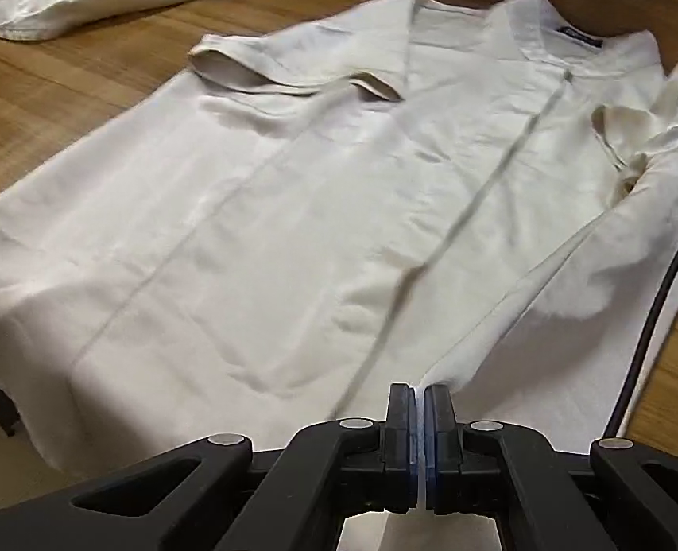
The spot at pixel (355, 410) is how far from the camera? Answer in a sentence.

From the lens, the spot at pixel (355, 410) is about 260 millimeters away.

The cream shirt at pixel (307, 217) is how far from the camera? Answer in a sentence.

From the lens, the cream shirt at pixel (307, 217) is about 350 millimeters away.

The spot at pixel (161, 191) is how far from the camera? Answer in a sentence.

From the lens, the spot at pixel (161, 191) is about 363 millimeters away.

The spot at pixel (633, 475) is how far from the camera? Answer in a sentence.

From the lens, the spot at pixel (633, 475) is about 75 millimeters away.

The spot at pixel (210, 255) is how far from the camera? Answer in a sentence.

From the lens, the spot at pixel (210, 255) is about 326 millimeters away.

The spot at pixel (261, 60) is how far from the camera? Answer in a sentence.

From the lens, the spot at pixel (261, 60) is about 452 millimeters away.

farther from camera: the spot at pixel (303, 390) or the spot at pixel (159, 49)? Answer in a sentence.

Between the spot at pixel (159, 49) and the spot at pixel (303, 390), the one that lies farther from the camera is the spot at pixel (159, 49).

